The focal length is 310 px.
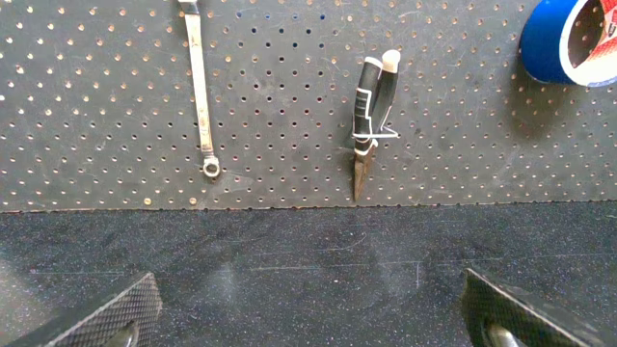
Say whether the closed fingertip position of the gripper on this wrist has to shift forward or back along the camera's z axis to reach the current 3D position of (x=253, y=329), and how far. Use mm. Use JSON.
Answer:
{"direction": "forward", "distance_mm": 147}

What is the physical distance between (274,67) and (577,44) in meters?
0.312

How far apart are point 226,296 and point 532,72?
1.235 feet

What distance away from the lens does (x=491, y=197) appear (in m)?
0.393

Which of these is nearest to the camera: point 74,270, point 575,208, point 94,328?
point 94,328

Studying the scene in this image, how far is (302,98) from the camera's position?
326 millimetres

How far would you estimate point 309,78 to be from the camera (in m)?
0.318

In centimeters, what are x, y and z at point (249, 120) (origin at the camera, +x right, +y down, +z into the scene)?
(-5.6, -5.7, 33.2)

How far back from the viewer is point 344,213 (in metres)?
0.377

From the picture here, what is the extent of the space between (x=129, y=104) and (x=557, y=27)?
41.0 cm

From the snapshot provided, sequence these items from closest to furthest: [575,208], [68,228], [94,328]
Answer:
[94,328] < [68,228] < [575,208]

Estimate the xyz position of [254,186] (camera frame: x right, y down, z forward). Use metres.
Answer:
(-0.056, 0.014, 0.366)

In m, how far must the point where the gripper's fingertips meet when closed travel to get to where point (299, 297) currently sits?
0.189

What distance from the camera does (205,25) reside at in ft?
0.954

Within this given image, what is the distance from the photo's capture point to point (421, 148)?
35.9 cm

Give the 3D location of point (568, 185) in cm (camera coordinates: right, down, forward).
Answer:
(33.8, 1.4, 39.2)

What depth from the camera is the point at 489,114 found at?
1.136ft

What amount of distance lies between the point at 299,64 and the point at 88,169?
25.8cm

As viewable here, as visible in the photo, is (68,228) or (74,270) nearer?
(74,270)

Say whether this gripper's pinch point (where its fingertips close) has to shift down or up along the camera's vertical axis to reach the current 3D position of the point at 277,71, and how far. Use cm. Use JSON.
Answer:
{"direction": "up", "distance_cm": 13.9}

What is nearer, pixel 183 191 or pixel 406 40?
pixel 406 40

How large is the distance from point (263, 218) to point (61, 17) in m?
0.273

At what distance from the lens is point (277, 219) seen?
0.363 metres

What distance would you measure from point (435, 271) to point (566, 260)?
0.141 meters

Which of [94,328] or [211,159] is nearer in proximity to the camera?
[94,328]

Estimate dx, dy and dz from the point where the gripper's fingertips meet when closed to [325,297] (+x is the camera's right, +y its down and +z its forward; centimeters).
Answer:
(2.0, 7.2, 17.6)

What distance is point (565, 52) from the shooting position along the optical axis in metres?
0.279
